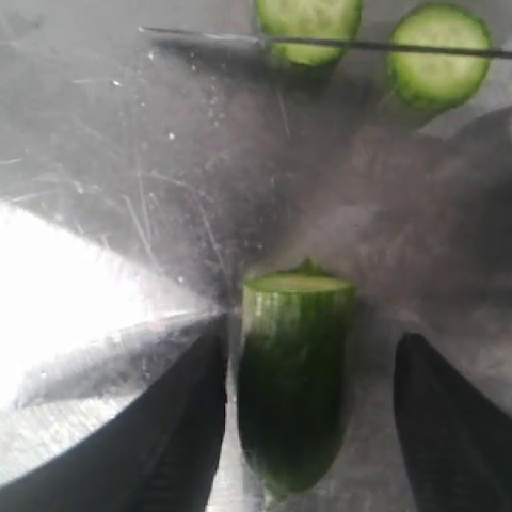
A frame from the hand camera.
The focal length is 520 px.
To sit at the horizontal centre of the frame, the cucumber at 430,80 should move left.
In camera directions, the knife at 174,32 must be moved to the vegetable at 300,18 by 2.9cm right, 0.3cm up and 0.0cm forward.
